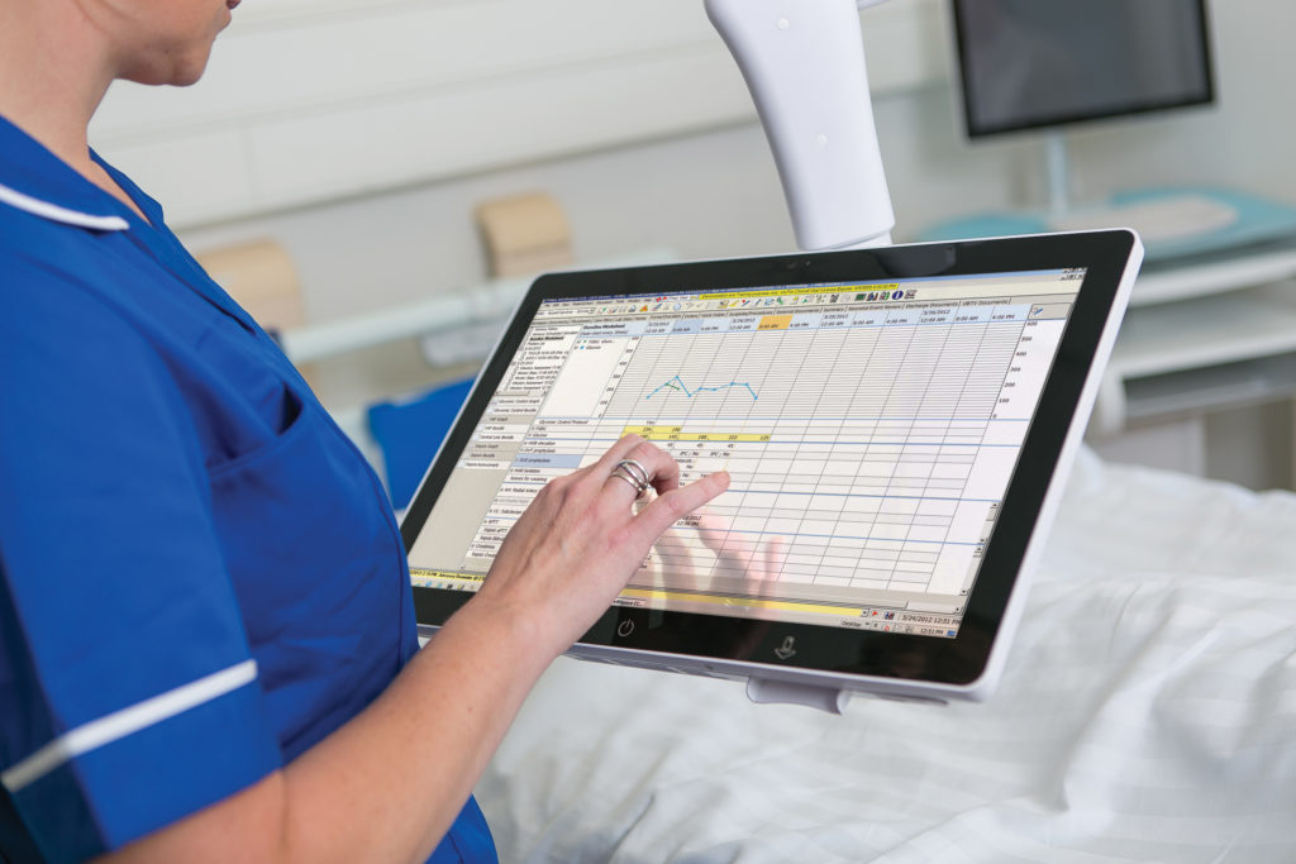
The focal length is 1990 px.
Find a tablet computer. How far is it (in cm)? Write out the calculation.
Pixel: (811, 448)
Opposite edges: (408, 510), (1091, 401)
Span in pixels = √((1091 − 408)² + (510 − 401)²) = 692 px
Real span ≈ 47.0 cm
Depth = focal length × real span ÷ span in pixels = 1990 × 47.0 ÷ 692 = 135.2 cm
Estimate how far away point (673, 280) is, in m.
1.507
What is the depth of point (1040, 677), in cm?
162.6
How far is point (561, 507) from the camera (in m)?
1.242
